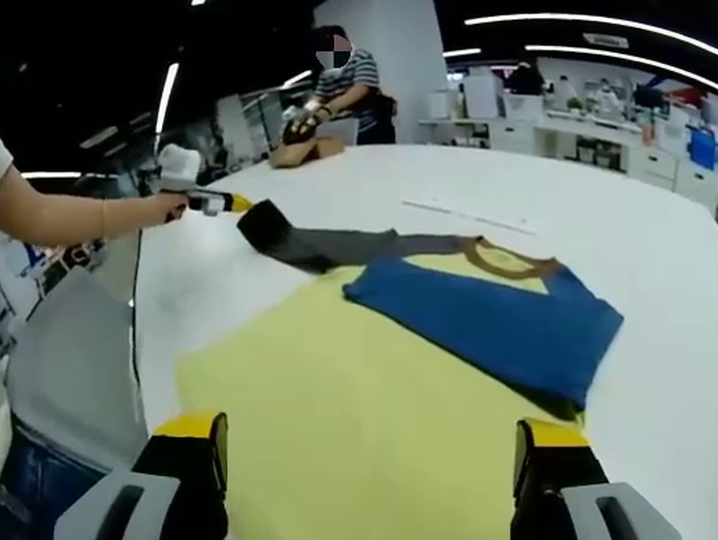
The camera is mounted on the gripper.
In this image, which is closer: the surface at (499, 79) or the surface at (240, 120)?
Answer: surface at (499, 79)
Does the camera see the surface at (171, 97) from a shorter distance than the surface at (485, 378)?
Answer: no
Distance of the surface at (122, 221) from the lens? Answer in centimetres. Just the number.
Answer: 35
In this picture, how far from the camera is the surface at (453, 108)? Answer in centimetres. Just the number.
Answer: 228
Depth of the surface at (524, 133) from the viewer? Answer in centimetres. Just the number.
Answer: 185
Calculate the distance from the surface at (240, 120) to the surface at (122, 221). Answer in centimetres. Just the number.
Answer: 537
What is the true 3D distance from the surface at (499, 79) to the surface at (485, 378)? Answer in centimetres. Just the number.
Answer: 270
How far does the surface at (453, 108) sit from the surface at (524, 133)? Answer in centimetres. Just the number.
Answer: 72
